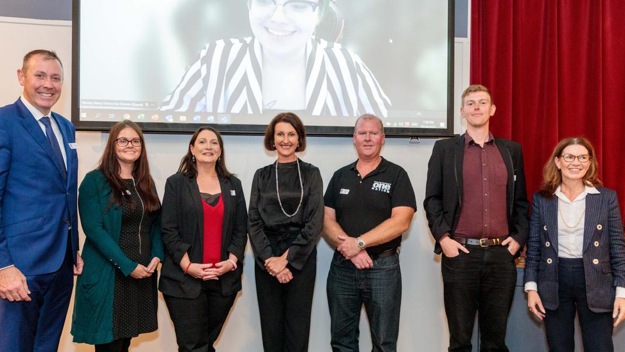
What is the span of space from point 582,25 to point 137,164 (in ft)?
10.7

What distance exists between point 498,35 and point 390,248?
1897mm

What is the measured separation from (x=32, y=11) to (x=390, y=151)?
2.65 m

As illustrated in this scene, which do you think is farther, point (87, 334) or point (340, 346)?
point (340, 346)

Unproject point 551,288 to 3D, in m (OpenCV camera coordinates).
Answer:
(1.26, 0.59, 2.39)

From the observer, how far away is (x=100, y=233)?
2253mm

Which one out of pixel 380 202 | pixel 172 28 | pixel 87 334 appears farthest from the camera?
pixel 172 28

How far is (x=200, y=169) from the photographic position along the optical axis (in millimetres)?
2580

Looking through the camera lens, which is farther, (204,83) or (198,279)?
(204,83)

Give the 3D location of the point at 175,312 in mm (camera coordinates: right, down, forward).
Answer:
(-720, 720, 2440)

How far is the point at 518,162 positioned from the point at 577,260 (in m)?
0.61

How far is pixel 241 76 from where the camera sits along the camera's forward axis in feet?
10.4

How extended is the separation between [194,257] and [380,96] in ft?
5.59

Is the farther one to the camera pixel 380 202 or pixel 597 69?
pixel 597 69

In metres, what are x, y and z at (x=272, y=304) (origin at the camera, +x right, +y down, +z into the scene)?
(-0.22, 0.71, 2.56)

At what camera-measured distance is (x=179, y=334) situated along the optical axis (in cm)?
244

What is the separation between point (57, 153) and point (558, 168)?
258 centimetres

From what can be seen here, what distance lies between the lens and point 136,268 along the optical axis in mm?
2298

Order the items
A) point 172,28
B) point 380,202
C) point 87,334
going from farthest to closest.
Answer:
point 172,28
point 380,202
point 87,334

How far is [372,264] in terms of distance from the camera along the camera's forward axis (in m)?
2.58

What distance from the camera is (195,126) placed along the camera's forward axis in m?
3.11

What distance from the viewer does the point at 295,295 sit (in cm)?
254

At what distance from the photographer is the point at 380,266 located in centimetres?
260
